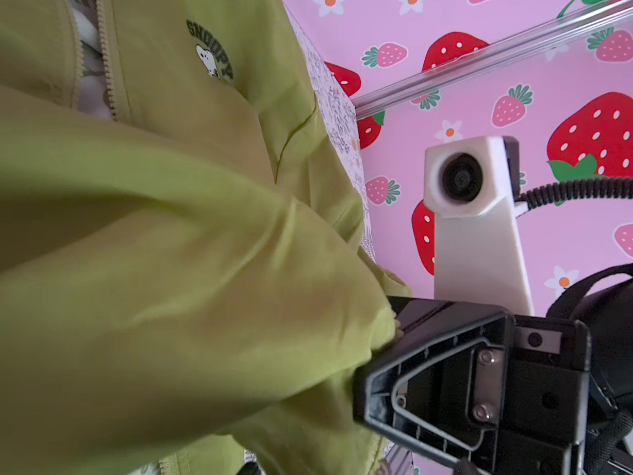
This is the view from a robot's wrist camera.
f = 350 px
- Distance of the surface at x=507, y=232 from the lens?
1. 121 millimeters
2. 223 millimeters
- 1
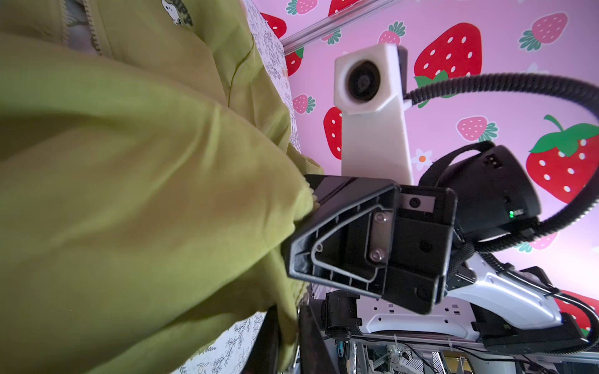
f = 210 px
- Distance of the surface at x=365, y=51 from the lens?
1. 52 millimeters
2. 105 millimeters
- 2
